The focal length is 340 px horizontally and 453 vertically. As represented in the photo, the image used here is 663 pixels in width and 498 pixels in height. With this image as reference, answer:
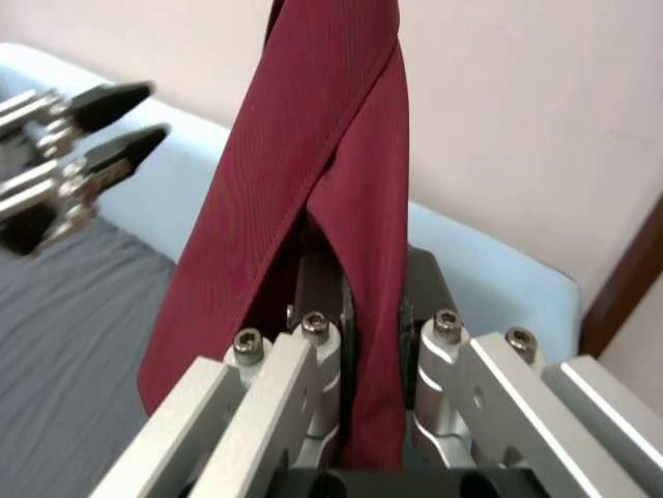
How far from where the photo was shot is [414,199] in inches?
30.14

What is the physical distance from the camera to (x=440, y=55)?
61.8cm

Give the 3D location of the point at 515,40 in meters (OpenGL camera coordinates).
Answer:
(0.306, 0.259, -0.555)

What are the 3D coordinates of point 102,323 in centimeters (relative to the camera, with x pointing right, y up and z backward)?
(-66.3, -15.6, -98.7)

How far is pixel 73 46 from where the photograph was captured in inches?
45.30

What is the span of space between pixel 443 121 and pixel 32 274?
50.15 inches

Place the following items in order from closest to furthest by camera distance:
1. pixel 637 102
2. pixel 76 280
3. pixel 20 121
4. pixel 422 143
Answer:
pixel 20 121 < pixel 637 102 < pixel 422 143 < pixel 76 280

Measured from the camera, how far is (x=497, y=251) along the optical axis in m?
0.685

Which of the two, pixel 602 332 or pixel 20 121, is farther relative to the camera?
pixel 602 332

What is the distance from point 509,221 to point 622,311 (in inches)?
8.59

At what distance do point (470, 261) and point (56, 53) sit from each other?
4.850ft

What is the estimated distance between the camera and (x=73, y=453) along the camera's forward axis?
2.533ft

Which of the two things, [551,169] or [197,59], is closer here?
[551,169]

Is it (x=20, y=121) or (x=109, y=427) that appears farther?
(x=109, y=427)

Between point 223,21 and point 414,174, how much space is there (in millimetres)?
539

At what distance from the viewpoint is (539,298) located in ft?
2.054

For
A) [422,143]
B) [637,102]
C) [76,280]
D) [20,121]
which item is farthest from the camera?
[76,280]

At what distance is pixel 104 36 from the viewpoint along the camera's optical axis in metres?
1.052

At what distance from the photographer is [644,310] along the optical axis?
633 mm

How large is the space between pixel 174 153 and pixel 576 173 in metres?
0.919

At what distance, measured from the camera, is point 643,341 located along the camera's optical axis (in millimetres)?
669

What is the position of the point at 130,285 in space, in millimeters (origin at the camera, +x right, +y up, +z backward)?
(-642, -82, -1092)

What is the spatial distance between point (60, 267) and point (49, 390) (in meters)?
0.385
